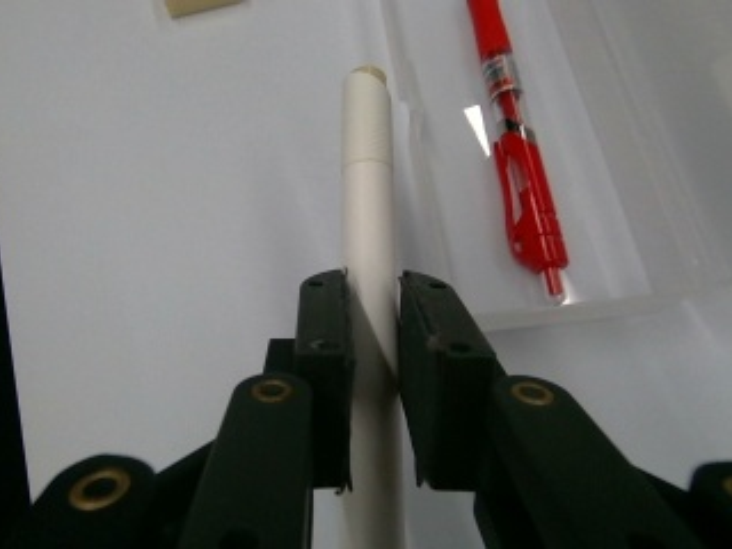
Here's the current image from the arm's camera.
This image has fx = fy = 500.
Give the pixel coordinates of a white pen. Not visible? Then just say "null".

column 367, row 181

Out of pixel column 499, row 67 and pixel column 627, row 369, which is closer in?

In the depth comparison of pixel column 499, row 67 and pixel column 627, row 369, the closer one is pixel column 627, row 369.

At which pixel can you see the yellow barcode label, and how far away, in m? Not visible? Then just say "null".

null

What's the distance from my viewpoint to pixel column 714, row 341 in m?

Pixel column 714, row 341 lies at roughly 0.161 m from the camera.

